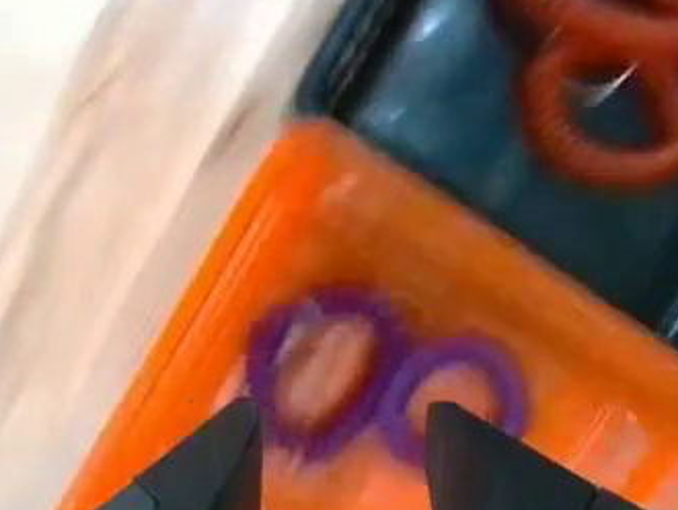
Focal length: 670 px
Along the tool's pointing axis, how far past the tip is the purple keychain @ (x=403, y=365)? A rough figure will do.
=> Approx. 94 millimetres
What's the distance between the gripper's fingertips and the orange spring keychain @ (x=605, y=33)? A rough figure will do.
=> Approx. 159 millimetres
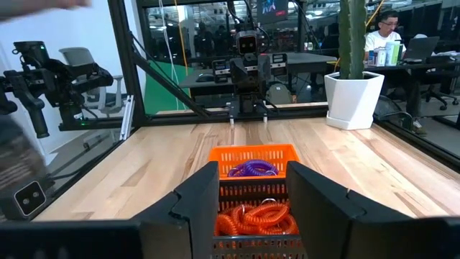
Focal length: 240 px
Along the tool's pointing axis, how far past the tip is the orange bin @ (x=277, y=154)? A rough figure will do.
=> Approx. 302 millimetres
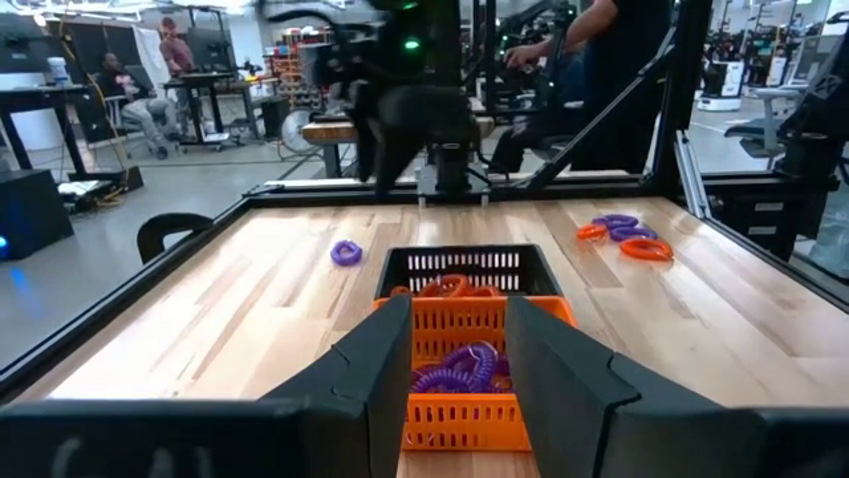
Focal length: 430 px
Along the tool's pointing axis, how far past the tip is the orange bin @ (x=464, y=422)? A rough figure will do.
=> Approx. 118 millimetres
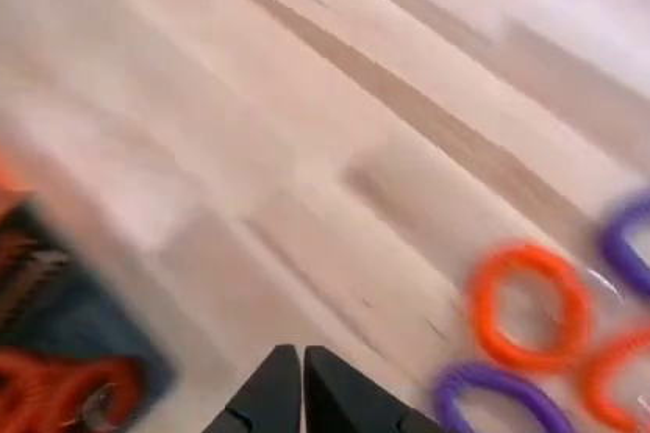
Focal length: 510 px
Along the tool's pointing axis, how far past the tip is the purple spring keychain @ (x=466, y=375)? A rough figure will do.
=> Approx. 87 millimetres
